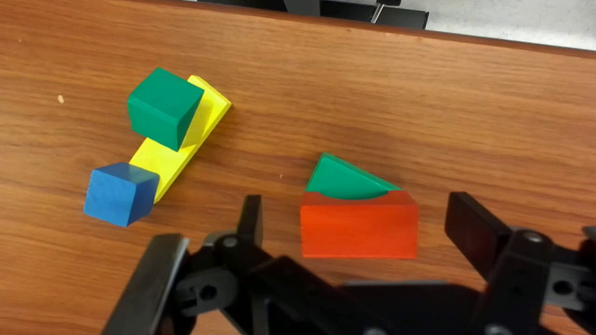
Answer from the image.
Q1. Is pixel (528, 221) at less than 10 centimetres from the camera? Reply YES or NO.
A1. NO.

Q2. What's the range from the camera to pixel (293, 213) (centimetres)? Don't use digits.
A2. Twenty-five centimetres.

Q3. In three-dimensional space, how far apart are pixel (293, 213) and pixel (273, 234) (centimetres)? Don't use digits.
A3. Two centimetres.

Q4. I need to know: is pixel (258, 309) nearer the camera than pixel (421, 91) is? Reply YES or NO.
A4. YES.

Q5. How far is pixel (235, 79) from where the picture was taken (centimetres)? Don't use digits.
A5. Twenty-four centimetres.

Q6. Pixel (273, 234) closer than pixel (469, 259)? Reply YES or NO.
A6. NO.

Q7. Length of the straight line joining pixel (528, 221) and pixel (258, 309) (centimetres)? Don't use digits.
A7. Twenty-three centimetres.

